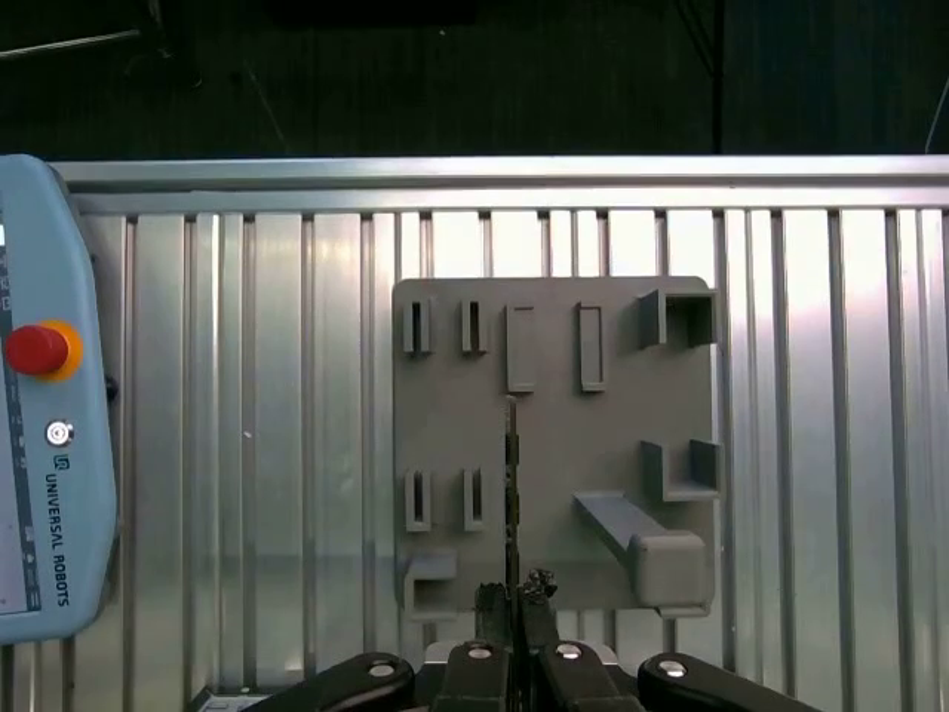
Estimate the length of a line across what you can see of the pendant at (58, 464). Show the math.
True size ~ 28.2 cm
Edge pixels: (58, 175), (58, 638)
Apparent size = 638 - 175 = 463 px
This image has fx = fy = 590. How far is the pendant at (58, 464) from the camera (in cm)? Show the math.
Distance from the camera = focal length * true size / apparent size = 590 * 28.2 / 463 = 35.9 cm
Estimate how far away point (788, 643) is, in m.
0.39
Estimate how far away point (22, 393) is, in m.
0.35
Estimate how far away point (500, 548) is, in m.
0.38
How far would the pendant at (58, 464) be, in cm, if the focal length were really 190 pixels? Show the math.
Distance from the camera = focal length * true size / apparent size = 190 * 28.2 / 463 = 11.6 cm
